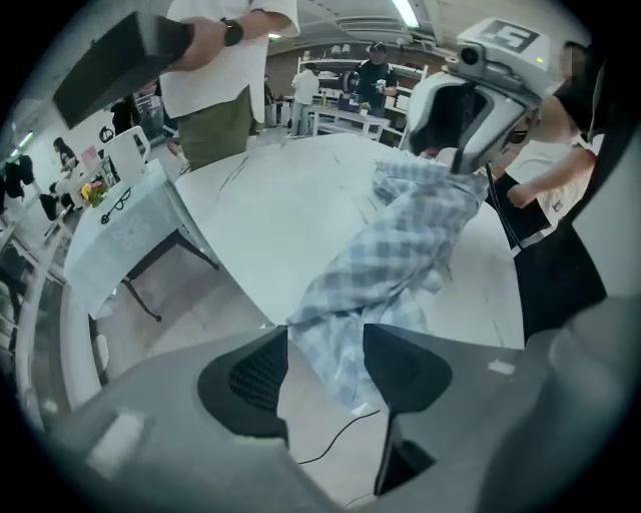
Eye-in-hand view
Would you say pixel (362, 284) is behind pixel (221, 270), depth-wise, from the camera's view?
No.
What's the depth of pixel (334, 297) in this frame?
The z-distance from the camera to pixel (334, 297) is 4.9 in.
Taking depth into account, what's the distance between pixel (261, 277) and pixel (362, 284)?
Pixel (261, 277) and pixel (362, 284) are 3.7 in apart.
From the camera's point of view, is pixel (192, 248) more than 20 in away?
Yes.
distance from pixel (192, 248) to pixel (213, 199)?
Straight-line distance, pixel (192, 248) to pixel (213, 199): 31.5 in.
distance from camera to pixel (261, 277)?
Pixel (261, 277) lies at roughly 5.4 in from the camera.
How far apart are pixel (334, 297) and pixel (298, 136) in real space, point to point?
The distance from pixel (334, 297) to pixel (298, 136) is 158.0 in.
